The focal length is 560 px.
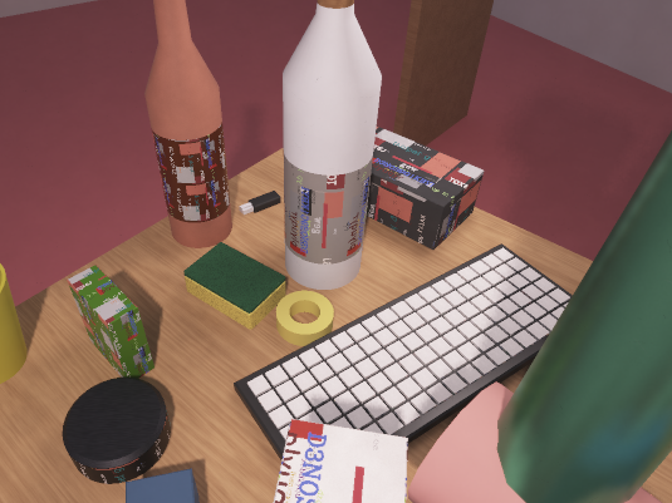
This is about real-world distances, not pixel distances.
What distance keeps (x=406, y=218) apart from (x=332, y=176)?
0.186 metres

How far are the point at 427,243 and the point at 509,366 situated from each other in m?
0.188

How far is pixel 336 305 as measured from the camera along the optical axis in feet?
1.993

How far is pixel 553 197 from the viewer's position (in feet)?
5.980

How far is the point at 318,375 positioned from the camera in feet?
1.705

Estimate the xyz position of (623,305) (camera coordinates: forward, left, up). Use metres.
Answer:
(0.217, -0.106, -0.020)

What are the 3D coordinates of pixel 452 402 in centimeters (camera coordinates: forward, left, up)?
(51.2, -10.4, -13.5)

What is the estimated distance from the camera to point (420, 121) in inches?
73.93

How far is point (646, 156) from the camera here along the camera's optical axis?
202.5 cm

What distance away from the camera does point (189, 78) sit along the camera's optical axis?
20.87 inches

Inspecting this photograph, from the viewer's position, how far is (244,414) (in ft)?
1.653

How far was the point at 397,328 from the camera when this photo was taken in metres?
0.567

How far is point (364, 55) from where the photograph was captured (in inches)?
18.50

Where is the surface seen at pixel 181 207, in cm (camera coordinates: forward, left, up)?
(62.1, 17.5, 5.0)

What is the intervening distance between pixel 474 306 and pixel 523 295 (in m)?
0.058
